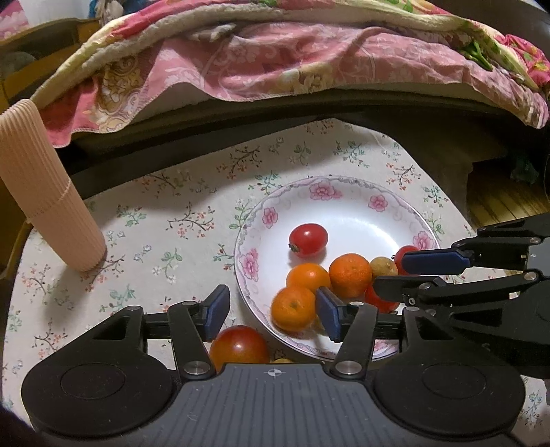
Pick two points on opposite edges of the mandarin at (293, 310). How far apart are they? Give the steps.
True span ≈ 3.4 cm
Opposite edges: (293, 285), (293, 333)
Span in pixels = 333 − 285 = 48 px
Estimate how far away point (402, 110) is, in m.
0.358
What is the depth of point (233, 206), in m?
0.290
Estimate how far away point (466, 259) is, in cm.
13.5
